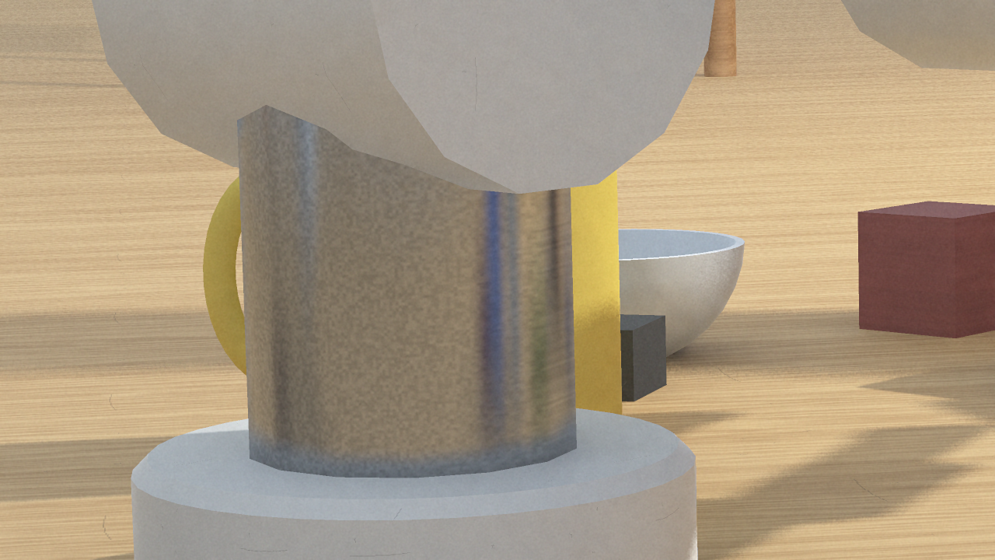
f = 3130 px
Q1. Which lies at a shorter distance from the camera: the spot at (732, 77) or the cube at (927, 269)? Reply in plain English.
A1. I'd say the cube at (927, 269).

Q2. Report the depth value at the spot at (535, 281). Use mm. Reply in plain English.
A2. Around 734mm.

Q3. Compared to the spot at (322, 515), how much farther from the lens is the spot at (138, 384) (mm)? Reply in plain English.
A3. Depth difference is 396mm.

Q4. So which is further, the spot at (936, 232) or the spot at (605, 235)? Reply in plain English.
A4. The farther one is the spot at (936, 232).

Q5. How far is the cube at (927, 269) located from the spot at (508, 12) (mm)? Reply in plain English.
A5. My estimate is 487mm.

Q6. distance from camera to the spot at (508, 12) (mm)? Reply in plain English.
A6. The depth is 700mm.

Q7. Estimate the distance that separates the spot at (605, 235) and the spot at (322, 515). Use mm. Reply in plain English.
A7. About 250mm apart.

